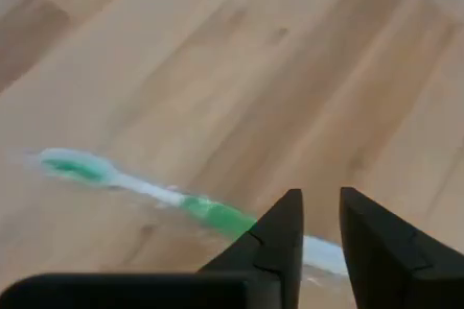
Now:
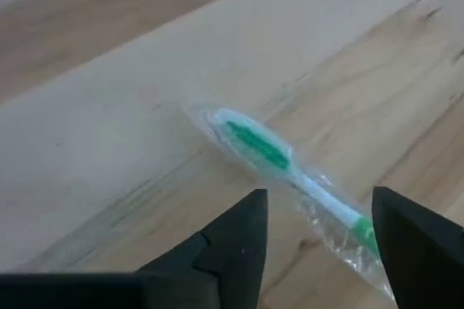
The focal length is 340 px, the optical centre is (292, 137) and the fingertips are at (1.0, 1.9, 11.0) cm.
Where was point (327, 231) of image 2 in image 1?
[158, 214]
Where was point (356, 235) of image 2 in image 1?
[188, 212]
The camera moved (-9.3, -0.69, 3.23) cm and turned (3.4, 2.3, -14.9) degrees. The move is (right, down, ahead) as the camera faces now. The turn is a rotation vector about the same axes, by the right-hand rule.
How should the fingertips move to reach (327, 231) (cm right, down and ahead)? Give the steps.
Match in image 1: (158, 214)
Lens distortion: small
Corrected for the turn = (158, 214) rotated by (-3.4, -2.3, 14.9) degrees = (122, 197)
Parallax in x = 122 - 327 = -205 px
Pixels from centre = 122 - 292 = -170 px
Depth = (focal length * move right - pixels from centre * move ahead) / parallax = (340 * (-9.3) - (-170) * 3.23) / (-205) = (-3162 - (-549.1)) / (-205) = -2612.9 / (-205) = 12.7 cm
Right of the camera = (x - centre x) * depth / focal length = (327 - 292) * 12.7 / 340 = 1.3 cm
Down from the camera = (y - centre y) * depth / focal length = (231 - 137) * 12.7 / 340 = 3.5 cm
Offset = (right, down, depth) - fingertips = (1.3, 3.5, 12.7) - (1.0, 1.9, 11.0) = (0.3, 1.6, 1.7) cm
Is that point where the fingertips would close? no
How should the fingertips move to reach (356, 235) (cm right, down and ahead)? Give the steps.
Match in image 1: (188, 212)
Lens distortion: small
Corrected for the turn = (188, 212) rotated by (-3.4, -2.3, 14.9) degrees = (153, 202)
Parallax in x = 153 - 356 = -203 px
Pixels from centre = 153 - 292 = -139 px
Depth = (focal length * move right - pixels from centre * move ahead) / parallax = (340 * (-9.3) - (-139) * 3.23) / (-203) = (-3162 - (-448.97)) / (-203) = -2713.03 / (-203) = 13.4 cm
Right of the camera = (x - centre x) * depth / focal length = (356 - 292) * 13.4 / 340 = 2.5 cm
Down from the camera = (y - centre y) * depth / focal length = (235 - 137) * 13.4 / 340 = 3.9 cm
Offset = (right, down, depth) - fingertips = (2.5, 3.9, 13.4) - (1.0, 1.9, 11.0) = (1.5, 2.0, 2.4) cm
Is that point where the fingertips would close? no
